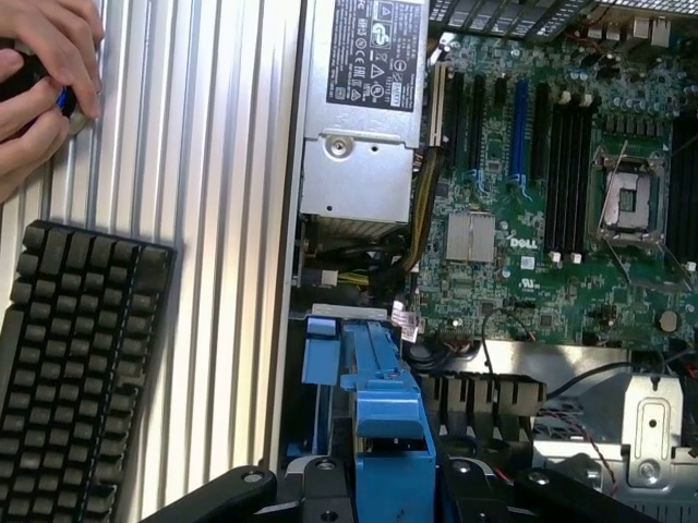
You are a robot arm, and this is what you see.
> What is the Euclidean distance between the keyboard at (75, 369) and the spot at (228, 312)? A rough figure will do.
132 millimetres.
> What's the distance from my viewpoint to the keyboard at (75, 369)? A rough figure will do.
354 millimetres.
> closer one? the spot at (261, 493) / the spot at (110, 92)
The spot at (261, 493).
